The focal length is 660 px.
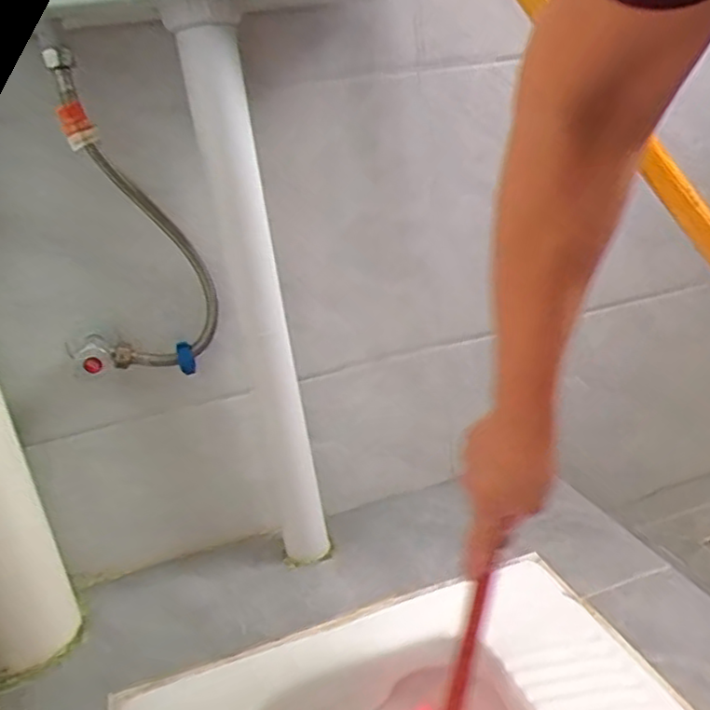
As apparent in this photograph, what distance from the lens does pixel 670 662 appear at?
21.29 inches

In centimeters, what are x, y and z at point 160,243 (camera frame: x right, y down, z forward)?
(-18.8, -10.8, 63.5)

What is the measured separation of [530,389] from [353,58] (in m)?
0.409

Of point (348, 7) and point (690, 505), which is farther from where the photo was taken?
point (690, 505)

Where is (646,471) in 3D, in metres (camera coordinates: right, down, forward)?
(0.420, 0.167, 0.948)

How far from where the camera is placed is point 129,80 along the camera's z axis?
61.1 cm

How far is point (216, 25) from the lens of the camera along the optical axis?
1.786 feet

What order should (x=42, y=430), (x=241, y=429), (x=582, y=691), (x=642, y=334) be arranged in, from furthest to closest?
1. (x=642, y=334)
2. (x=241, y=429)
3. (x=42, y=430)
4. (x=582, y=691)

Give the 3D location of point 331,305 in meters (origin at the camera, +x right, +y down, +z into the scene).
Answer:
(-0.026, -0.054, 0.717)

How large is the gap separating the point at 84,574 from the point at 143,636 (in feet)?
0.415

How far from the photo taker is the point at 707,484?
963 mm

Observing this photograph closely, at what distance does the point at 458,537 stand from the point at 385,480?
0.122 metres

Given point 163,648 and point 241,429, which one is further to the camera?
point 241,429

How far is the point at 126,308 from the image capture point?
25.58 inches

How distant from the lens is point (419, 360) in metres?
0.773

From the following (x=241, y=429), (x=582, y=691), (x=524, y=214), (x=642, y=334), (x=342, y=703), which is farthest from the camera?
(x=642, y=334)

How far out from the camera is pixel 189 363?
2.200 ft

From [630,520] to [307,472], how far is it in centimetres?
45.9

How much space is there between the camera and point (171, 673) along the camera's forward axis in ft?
1.938

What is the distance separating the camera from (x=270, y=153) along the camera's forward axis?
2.087ft

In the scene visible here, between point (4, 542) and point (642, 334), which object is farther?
point (642, 334)

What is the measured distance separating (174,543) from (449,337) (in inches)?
15.67

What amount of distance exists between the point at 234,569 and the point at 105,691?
175mm
